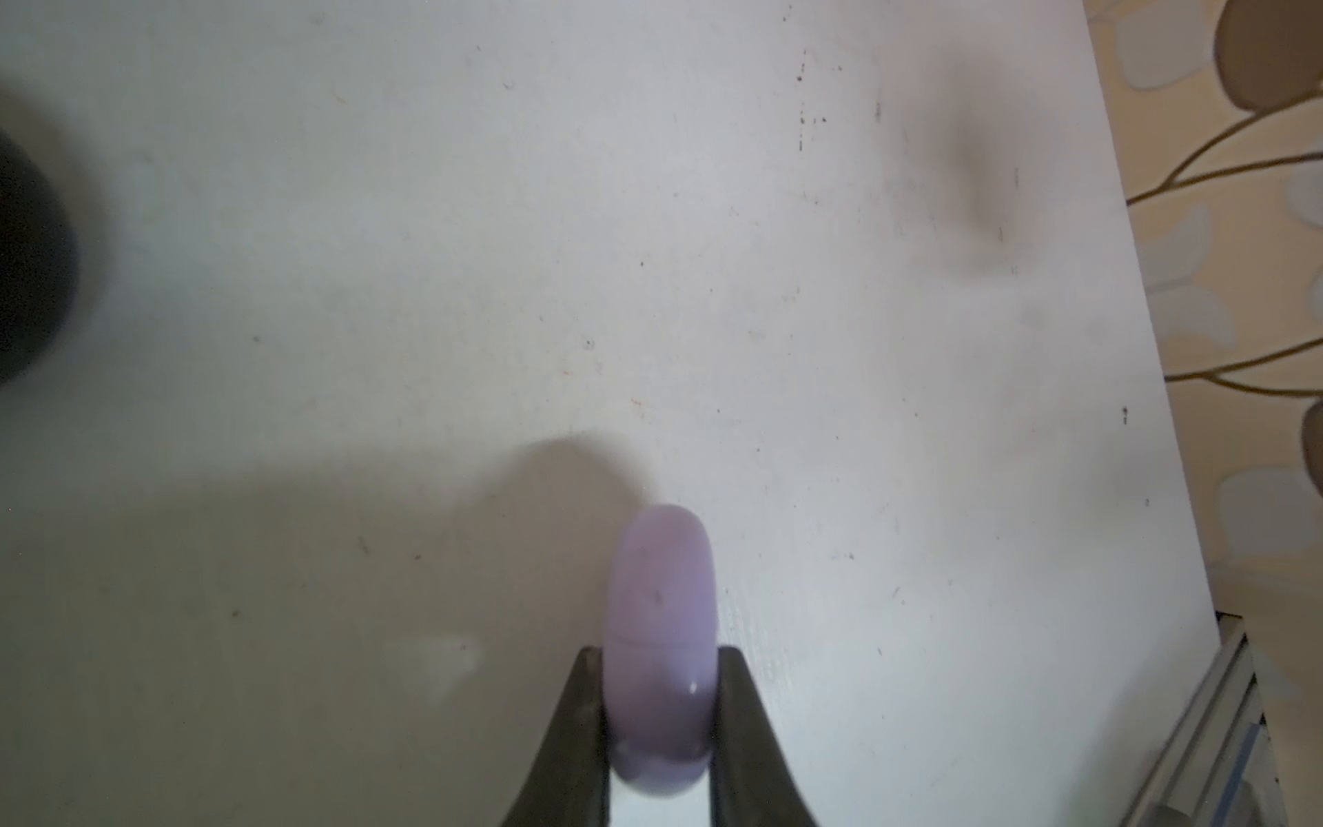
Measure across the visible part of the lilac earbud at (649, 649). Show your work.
True size ≈ 1.9 cm
Opposite edges: (603, 649), (716, 649)
Size in pixels = 716 - 603 = 113 px
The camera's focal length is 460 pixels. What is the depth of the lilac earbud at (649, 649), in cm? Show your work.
Distance = focal length × true size / size in pixels = 460 × 1.9 / 113 = 7.7 cm
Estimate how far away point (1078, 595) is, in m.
0.236
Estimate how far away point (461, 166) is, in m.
0.107
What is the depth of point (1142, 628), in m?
0.271
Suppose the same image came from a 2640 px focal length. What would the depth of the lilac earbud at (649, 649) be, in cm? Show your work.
Distance = focal length × true size / size in pixels = 2640 × 1.9 / 113 = 44.4 cm
